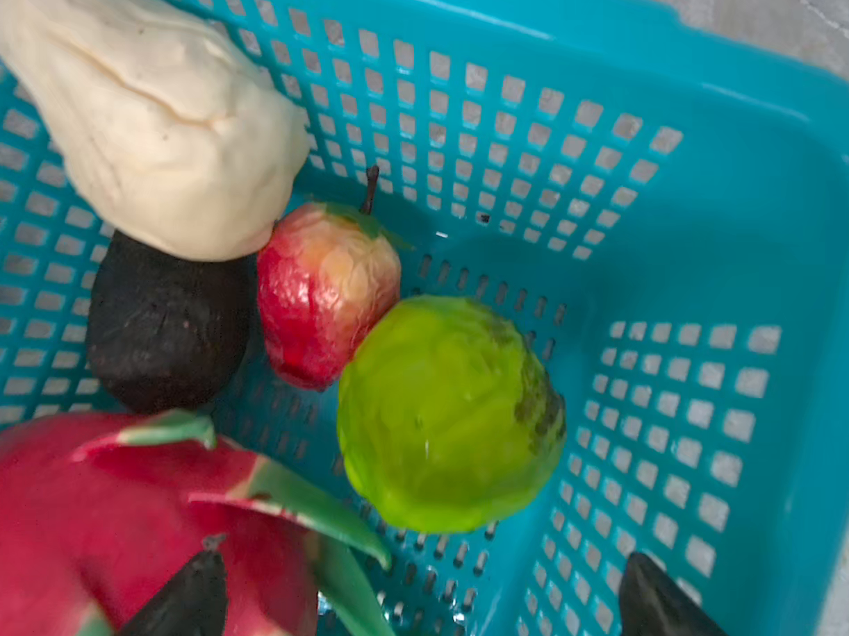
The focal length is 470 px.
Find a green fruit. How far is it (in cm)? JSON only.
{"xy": [449, 415], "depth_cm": 13.0}
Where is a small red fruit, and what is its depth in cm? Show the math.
Pixel: (329, 265)
Edge pixels: (257, 300), (399, 265)
Apparent span = sqrt((399 - 257)^2 + (300 - 265)^2) = 146 px
Physical span ≈ 5.3 cm
Distance = focal length * physical span / apparent span = 470 * 5.3 / 146 = 17.1 cm
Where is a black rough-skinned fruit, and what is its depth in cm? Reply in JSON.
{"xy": [171, 308], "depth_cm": 16.7}
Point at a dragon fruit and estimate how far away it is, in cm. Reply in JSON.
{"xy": [88, 502], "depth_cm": 13.3}
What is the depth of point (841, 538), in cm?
9.8
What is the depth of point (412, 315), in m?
0.150
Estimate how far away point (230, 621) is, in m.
0.133
